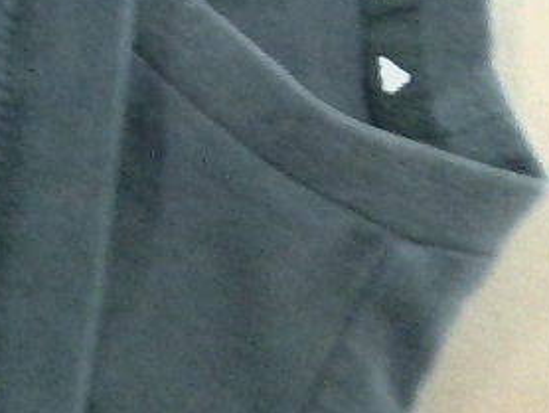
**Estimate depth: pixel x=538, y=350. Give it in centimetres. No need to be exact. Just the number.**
18

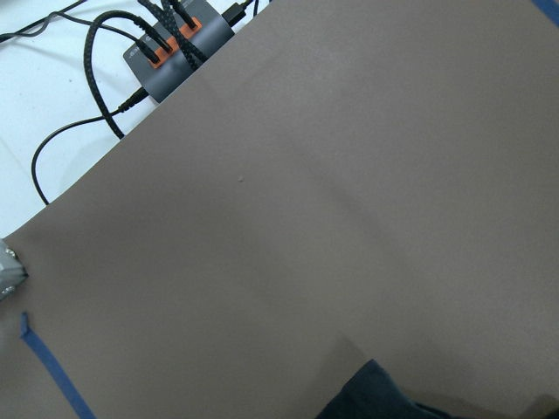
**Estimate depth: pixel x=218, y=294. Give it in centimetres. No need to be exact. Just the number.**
27

